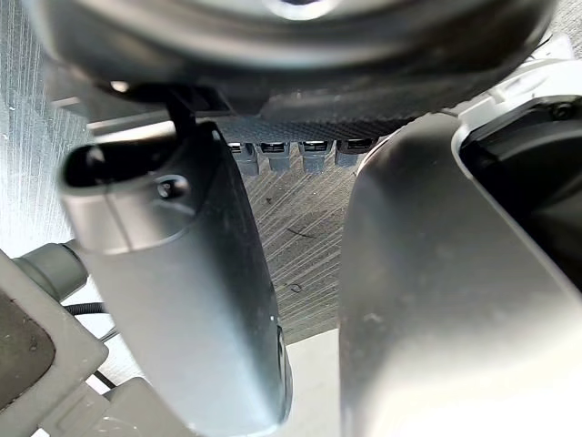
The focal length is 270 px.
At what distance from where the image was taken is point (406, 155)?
10.0 cm

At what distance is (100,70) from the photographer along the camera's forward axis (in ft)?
0.15

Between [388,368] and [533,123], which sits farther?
[533,123]

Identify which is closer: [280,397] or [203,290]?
[203,290]

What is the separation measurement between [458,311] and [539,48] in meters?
0.15

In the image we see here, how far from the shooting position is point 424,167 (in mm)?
92

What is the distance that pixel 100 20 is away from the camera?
4.1 centimetres

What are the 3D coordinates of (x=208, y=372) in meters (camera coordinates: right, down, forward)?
(-0.019, 0.034, 0.061)

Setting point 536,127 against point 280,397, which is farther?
point 536,127

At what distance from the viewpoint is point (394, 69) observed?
0.166 feet

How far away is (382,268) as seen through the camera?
7.7 cm

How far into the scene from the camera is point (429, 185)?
0.280 feet

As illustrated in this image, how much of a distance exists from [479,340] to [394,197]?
0.154 ft

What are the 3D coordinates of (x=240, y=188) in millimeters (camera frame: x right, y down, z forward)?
(-14, -8, 69)

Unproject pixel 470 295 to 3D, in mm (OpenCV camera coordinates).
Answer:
(38, 16, 59)

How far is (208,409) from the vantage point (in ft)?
0.22

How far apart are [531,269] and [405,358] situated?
0.106 feet

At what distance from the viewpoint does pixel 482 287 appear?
0.193 feet

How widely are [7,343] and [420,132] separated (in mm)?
294

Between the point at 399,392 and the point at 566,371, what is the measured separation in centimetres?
2.9

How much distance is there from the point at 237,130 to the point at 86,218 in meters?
0.05

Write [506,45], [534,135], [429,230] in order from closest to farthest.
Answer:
[506,45] → [429,230] → [534,135]

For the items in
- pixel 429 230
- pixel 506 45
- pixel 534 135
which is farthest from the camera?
pixel 534 135
